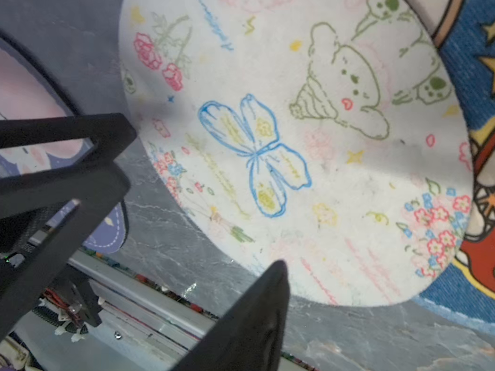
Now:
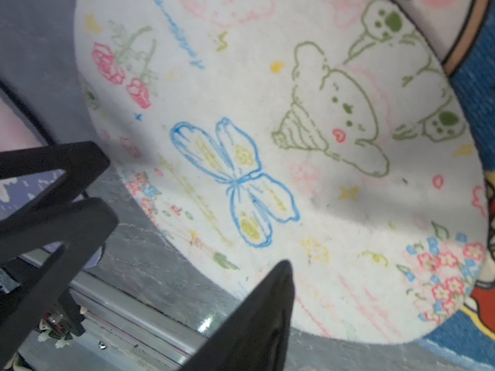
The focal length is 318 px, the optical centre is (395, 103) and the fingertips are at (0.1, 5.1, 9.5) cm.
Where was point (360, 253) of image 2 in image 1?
[364, 214]
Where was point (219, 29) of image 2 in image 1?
[248, 15]
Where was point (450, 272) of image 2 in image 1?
[443, 225]
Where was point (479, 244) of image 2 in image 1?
[466, 197]
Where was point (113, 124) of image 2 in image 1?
[147, 107]
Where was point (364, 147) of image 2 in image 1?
[368, 113]
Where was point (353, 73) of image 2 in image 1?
[359, 48]
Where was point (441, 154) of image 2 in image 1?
[432, 115]
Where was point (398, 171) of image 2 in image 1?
[396, 133]
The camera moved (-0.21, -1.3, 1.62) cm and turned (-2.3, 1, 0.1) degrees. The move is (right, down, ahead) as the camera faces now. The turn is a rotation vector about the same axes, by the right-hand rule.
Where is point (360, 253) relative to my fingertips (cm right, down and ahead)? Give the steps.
Match in image 1: (364, 214)
Lens distortion: small
Corrected for the turn = (364, 214) rotated by (2.3, -1, -0.1) degrees = (359, 200)
Parallax in y = 200 − 253 = -53 px
Pixels from centre = 200 − 103 = 97 px
Depth = (focal length × move down − pixels from centre × move ahead) / parallax = (318 × (-1.3) − 97 × 1.62) / (-53) = (-413.4 − 157.14) / (-53) = -570.54 / (-53) = 10.8 cm
Right of the camera ≈ -1.2 cm
Down from the camera ≈ 4.8 cm
From the fingertips = (right, down, depth) − fingertips = (-1.2, 4.8, 10.8) − (0.1, 5.1, 9.5) = (-1.3, -0.3, 1.3) cm
Is that point where the fingertips would close? maybe
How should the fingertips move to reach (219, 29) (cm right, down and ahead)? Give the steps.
Match in image 1: (248, 15)
Lens distortion: small
Corrected for the turn = (248, 15) rotated by (2.3, -1, -0.1) degrees = (239, 1)
Parallax in y = 1 − 29 = -28 px
Pixels from centre = 1 − 103 = -102 px
Depth = (focal length × move down − pixels from centre × move ahead) / parallax = (318 × (-1.3) − (-102) × 1.62) / (-28) = (-413.4 − (-165.24)) / (-28) = -248.16 / (-28) = 8.9 cm
Right of the camera ≈ -4.9 cm
Down from the camera ≈ -1.9 cm
From the fingertips = (right, down, depth) − fingertips = (-4.9, -1.9, 8.9) − (0.1, 5.1, 9.5) = (-5.0, -7.0, -0.6) cm
Is that point where the fingertips would close? no
